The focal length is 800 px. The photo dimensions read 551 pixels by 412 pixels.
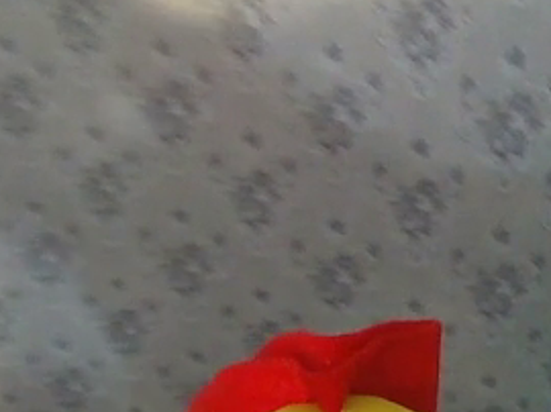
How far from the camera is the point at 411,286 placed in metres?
0.583

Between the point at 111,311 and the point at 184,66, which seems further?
the point at 111,311

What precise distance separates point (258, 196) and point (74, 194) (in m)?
0.141

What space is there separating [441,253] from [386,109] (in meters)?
0.116

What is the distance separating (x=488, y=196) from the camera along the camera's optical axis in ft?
1.758

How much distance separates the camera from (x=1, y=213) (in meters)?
0.629

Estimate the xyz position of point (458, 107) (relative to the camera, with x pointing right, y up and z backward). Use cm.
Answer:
(11.9, 6.5, -51.0)

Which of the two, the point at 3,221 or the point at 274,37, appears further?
the point at 3,221

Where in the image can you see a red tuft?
[333, 366]

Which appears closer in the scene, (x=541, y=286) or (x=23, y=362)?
(x=541, y=286)

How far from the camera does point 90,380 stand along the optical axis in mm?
693

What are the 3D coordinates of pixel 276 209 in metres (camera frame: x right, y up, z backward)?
(0.001, -0.002, -0.576)

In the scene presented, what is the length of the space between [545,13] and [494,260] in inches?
7.07

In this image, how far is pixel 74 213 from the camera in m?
0.615

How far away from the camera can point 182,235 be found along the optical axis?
604mm

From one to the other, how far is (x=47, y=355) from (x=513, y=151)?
1.372 feet

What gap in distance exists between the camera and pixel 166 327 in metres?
0.649

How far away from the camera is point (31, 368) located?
2.299 feet
